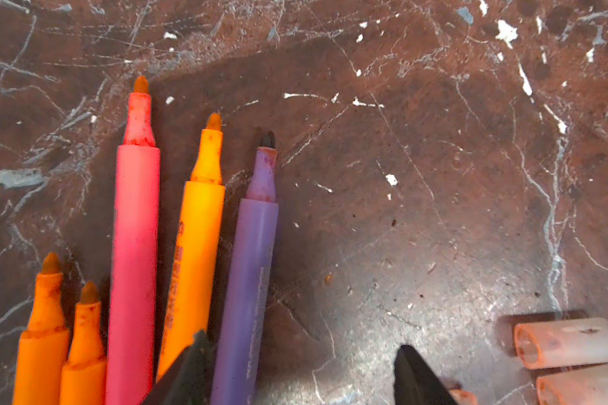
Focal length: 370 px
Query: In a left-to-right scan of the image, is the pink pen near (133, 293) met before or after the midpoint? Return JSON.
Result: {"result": "before"}
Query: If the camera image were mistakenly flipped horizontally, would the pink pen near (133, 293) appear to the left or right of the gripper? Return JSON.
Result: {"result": "right"}
